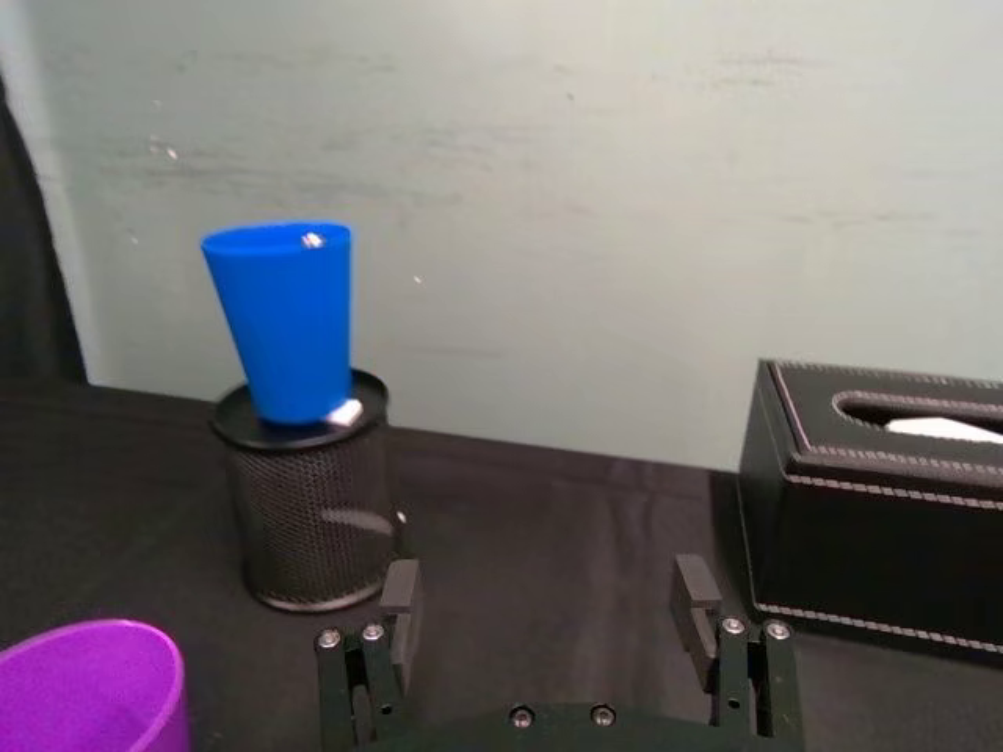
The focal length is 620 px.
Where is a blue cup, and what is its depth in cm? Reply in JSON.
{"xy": [279, 274], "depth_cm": 24.0}
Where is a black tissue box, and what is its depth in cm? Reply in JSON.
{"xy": [872, 525], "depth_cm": 26.3}
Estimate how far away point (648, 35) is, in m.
0.605
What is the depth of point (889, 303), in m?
0.645
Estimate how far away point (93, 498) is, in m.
0.394
